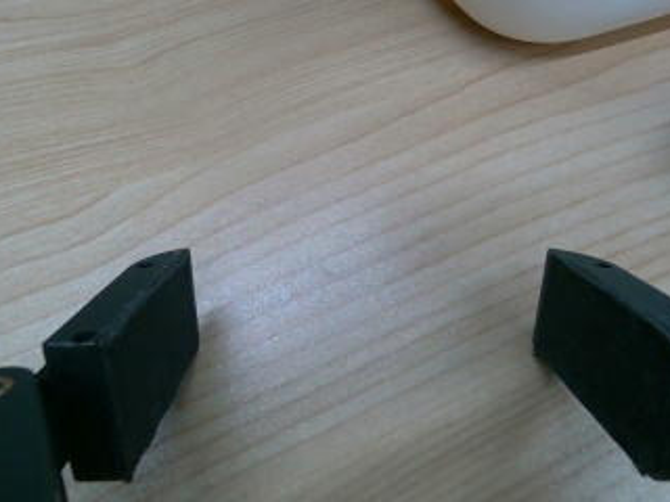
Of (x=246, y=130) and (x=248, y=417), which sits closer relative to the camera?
(x=248, y=417)

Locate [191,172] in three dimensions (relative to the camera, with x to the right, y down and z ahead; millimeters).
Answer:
(-40, -22, 125)

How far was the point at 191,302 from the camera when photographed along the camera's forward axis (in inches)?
3.39

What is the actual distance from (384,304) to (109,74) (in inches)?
4.50

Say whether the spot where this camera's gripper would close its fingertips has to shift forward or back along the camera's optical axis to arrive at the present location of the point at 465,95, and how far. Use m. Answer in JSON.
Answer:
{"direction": "forward", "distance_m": 0.028}

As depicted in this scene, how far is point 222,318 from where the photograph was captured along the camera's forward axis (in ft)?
0.343

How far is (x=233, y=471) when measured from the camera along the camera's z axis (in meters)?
0.089

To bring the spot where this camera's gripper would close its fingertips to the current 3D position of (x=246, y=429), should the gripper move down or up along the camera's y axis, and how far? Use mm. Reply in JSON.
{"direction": "down", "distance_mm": 29}

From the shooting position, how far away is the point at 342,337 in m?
0.103

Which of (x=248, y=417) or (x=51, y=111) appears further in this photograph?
(x=51, y=111)

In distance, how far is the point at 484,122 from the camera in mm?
136

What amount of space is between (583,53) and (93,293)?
0.166m

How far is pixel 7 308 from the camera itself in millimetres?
104

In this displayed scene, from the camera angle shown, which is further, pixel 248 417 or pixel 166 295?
pixel 248 417

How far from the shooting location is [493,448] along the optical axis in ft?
0.304

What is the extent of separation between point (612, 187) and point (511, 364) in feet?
0.201

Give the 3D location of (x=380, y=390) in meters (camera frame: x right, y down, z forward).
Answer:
(0.010, 0.030, 0.098)

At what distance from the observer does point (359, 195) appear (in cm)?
12.2

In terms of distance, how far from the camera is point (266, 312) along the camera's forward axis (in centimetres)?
10.6

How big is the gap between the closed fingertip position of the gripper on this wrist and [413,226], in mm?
20

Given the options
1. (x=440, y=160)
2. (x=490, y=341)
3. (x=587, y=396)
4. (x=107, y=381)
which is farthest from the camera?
(x=440, y=160)

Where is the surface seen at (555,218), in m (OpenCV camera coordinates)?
(0.058, -0.009, 0.120)

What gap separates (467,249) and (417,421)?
0.145 feet

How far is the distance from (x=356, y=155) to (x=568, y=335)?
0.239 ft

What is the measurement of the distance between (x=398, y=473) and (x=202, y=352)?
0.049 metres

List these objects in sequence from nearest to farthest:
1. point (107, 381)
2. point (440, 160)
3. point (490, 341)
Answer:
point (107, 381), point (490, 341), point (440, 160)

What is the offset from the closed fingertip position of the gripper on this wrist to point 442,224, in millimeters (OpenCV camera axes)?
(21, -14, 5)
